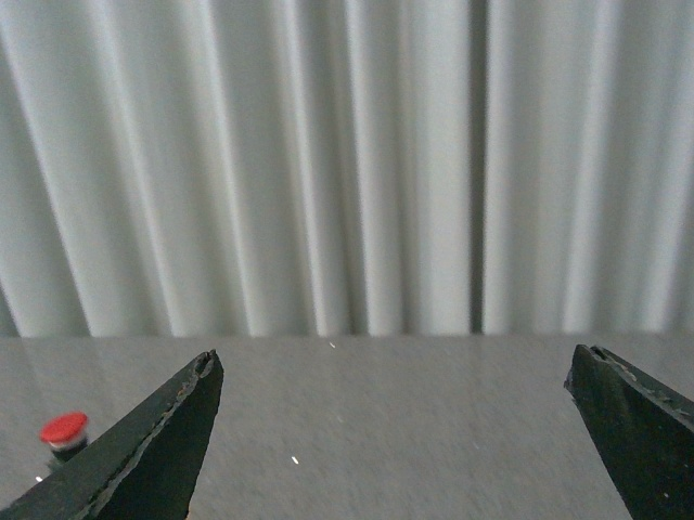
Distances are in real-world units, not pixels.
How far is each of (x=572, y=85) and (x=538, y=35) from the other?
0.078m

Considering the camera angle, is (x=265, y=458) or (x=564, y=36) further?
(x=564, y=36)

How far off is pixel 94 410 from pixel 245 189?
36.0 centimetres

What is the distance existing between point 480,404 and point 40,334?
757mm

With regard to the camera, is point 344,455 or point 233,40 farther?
point 233,40

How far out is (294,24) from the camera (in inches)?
21.77

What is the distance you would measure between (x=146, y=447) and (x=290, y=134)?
619 mm

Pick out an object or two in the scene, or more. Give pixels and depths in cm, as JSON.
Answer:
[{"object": "red cap", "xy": [63, 430], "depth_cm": 38.6}]

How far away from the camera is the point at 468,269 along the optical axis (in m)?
0.653

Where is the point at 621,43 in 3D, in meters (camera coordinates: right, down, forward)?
(0.338, -0.273, 0.527)

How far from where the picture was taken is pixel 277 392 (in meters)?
0.553

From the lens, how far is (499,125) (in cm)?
57.0

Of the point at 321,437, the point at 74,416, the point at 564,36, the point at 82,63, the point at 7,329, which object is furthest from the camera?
the point at 7,329

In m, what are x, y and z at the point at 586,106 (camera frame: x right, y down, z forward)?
(0.313, -0.208, 0.561)

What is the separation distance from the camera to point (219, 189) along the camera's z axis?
26.98 inches

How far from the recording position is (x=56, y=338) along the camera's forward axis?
74.3 cm

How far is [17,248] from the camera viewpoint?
28.24 inches

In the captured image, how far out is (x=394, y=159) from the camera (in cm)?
62.1
